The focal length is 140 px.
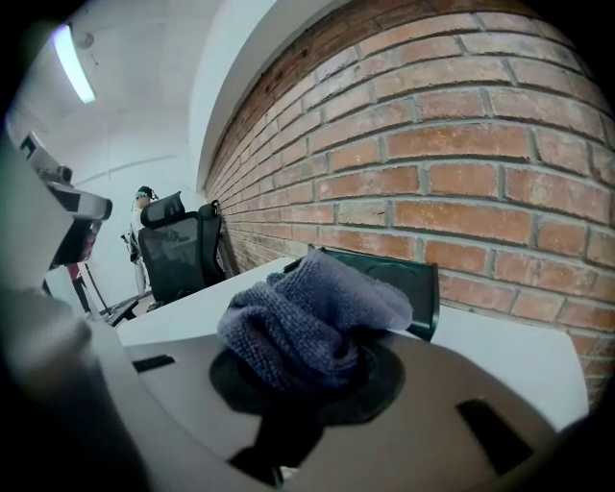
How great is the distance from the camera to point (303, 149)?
339 millimetres

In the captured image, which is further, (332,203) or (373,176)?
(332,203)

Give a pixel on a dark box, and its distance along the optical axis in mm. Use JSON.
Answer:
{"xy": [416, 287], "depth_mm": 175}

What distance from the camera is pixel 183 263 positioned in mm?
702

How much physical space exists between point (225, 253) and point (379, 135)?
6.204ft

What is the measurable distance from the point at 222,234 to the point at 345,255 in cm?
165.7

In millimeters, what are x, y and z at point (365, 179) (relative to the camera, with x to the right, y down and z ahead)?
(106, -129, 254)

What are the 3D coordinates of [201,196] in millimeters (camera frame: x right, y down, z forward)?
(-1913, -874, 2124)

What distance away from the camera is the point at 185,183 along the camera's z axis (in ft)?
6.30

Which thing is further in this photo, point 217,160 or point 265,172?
point 217,160

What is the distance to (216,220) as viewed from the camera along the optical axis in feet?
3.93

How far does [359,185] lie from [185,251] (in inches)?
37.63

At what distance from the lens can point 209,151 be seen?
85.0cm

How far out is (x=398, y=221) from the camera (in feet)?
0.77

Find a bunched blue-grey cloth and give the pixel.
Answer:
[309, 316]

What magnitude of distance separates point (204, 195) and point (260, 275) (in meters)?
2.56

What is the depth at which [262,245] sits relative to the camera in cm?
70.6

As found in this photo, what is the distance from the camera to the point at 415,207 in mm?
206

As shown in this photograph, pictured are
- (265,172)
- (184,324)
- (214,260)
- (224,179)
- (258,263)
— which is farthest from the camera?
(214,260)

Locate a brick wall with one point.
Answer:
(460, 143)
